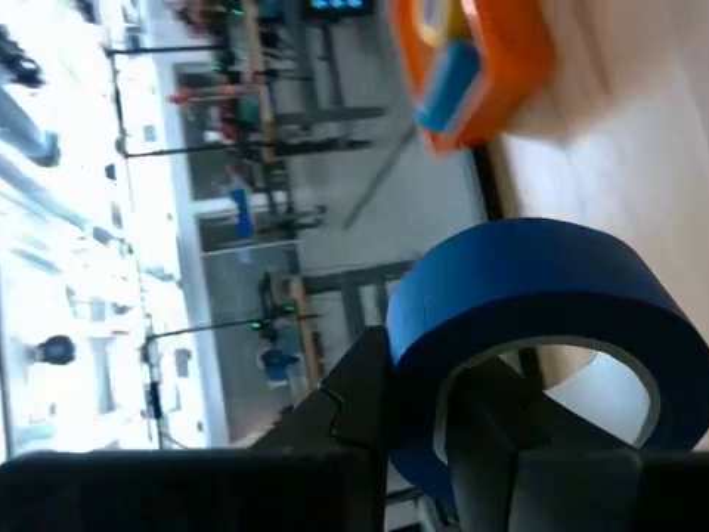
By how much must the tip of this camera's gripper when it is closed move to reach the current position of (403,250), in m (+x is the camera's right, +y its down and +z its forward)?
(0.349, -0.132, 3.357)

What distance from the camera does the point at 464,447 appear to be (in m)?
0.08

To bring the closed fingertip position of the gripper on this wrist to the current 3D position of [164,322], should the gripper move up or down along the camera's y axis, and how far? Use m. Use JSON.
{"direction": "down", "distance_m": 0.410}

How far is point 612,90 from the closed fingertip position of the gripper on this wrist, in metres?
0.22

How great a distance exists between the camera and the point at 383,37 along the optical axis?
3.11 m

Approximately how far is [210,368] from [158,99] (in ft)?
6.76

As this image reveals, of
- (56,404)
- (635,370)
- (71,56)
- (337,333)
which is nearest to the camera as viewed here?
(635,370)

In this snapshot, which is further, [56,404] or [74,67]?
[74,67]

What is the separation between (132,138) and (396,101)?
203.2 cm

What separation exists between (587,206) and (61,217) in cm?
384.4

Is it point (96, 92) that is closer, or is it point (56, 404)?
point (56, 404)

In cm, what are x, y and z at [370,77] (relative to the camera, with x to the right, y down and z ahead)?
(11.5, -133.0, 338.4)

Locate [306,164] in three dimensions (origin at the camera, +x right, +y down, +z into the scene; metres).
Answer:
(-0.397, -0.852, 4.071)

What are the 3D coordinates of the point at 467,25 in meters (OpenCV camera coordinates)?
(0.078, -0.166, 0.326)

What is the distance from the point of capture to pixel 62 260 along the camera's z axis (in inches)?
134.69

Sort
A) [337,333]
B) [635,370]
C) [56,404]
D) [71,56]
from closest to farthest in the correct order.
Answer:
1. [635,370]
2. [337,333]
3. [56,404]
4. [71,56]

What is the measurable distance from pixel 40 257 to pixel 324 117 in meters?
2.12

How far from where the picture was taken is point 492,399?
0.07 metres

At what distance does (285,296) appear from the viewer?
300.6 centimetres

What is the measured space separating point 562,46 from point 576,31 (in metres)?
0.01

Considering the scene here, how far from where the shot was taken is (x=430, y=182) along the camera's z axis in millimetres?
2741

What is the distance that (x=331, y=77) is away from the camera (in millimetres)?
3398

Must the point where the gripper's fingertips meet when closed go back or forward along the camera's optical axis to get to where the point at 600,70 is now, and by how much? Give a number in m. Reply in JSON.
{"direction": "forward", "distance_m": 0.145}

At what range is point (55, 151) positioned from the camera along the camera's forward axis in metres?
3.40

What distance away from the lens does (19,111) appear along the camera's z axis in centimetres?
319.2

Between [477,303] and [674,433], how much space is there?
52mm

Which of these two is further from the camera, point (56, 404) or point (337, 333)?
point (56, 404)
